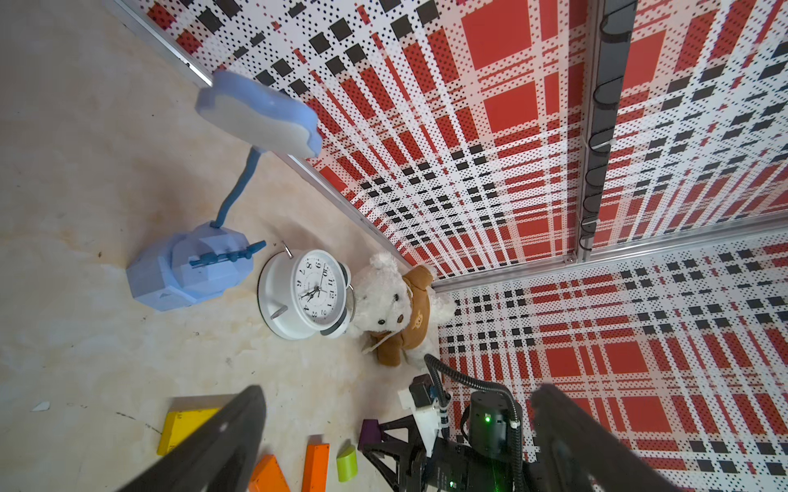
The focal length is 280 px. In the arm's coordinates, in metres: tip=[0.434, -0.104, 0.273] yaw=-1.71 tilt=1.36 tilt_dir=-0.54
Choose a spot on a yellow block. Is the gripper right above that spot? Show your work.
Yellow block: at (182, 422)
Where the gripper would land: (74, 435)
Offset right in the image ≈ 0.060 m
Offset up in the image ≈ 0.011 m
Image right, in the arm's axes = (cos(yaw), sin(yaw)) = (cos(-1.71), sin(-1.71)) = (-0.139, -0.990)
Image up, in the arm's axes = (-sin(yaw), cos(yaw)) = (0.990, -0.139)
Move = offset right × image right + offset up × image up = 0.060 × (-0.139, -0.990) + 0.011 × (0.990, -0.139) = (0.003, -0.061) m
Target = tip + move = (0.434, -0.104) + (0.003, -0.061) = (0.437, -0.165) m
Distance to move = √(0.003² + (-0.061)²) = 0.061 m
Lined up (within 0.02 m)? 0.061 ≥ 0.02, so no
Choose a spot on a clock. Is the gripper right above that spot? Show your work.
Clock: at (305, 281)
Where the gripper would land: (74, 435)
Offset right in the image ≈ 0.124 m
Offset up in the image ≈ 0.162 m
Image right, in the arm's axes = (cos(yaw), sin(yaw)) = (cos(-1.71), sin(-1.71)) = (-0.139, -0.990)
Image up, in the arm's axes = (-sin(yaw), cos(yaw)) = (0.990, -0.139)
Move = offset right × image right + offset up × image up = 0.124 × (-0.139, -0.990) + 0.162 × (0.990, -0.139) = (0.143, -0.145) m
Target = tip + move = (0.434, -0.104) + (0.143, -0.145) = (0.577, -0.249) m
Distance to move = √(0.143² + (-0.145)²) = 0.204 m
Lined up (within 0.02 m)? 0.204 ≥ 0.02, so no
